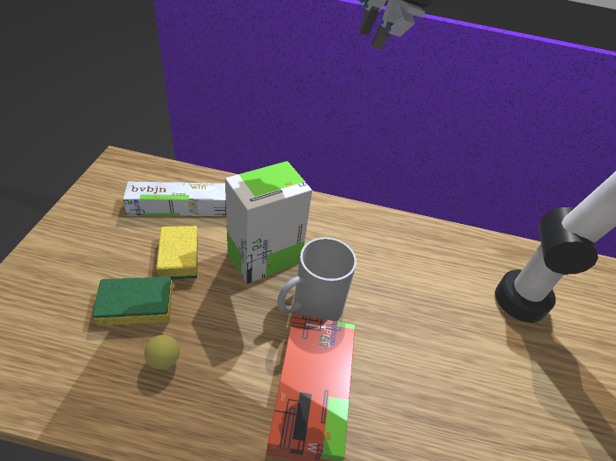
I need to know: is the sponge at 133,301 over 40 cm from the camera?
yes
the camera and the box at 266,220 more than 100 cm apart?
no
How much distance separates the camera from point 222,361?
around 59.8 cm
Which of point 297,226 and point 551,108 is at the greater distance from the camera?
point 551,108
Could you estimate how far point 246,233 is from the camera?
around 61.1 cm
Between point 341,311 and the sponge at 133,301, what's the distance?
around 28.8 cm
How much distance separates the camera from point 252,219?
around 59.5 cm
